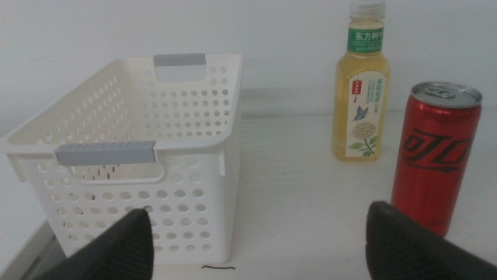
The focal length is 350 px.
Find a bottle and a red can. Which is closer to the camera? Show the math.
Bottle: at (363, 66), depth ≈ 42.3 cm
Red can: at (444, 103), depth ≈ 28.1 cm
Compare the depths: 28.1 < 42.3
Closer: red can
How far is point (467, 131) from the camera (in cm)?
28.2
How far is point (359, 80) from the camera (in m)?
0.428
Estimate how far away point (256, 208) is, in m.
0.410
